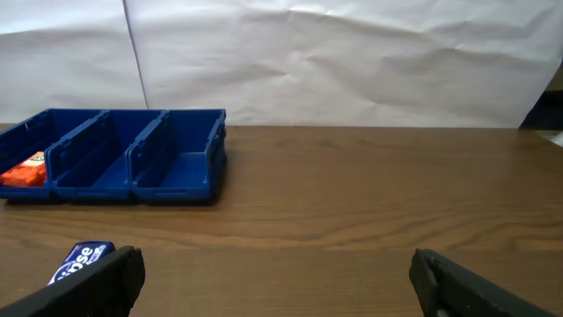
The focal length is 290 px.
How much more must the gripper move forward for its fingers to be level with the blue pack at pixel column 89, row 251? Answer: The blue pack at pixel column 89, row 251 is 0.131 metres ahead.
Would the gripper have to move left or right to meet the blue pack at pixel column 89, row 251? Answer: Easy: left.
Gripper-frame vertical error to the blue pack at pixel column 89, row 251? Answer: Shift 0.140 metres down.
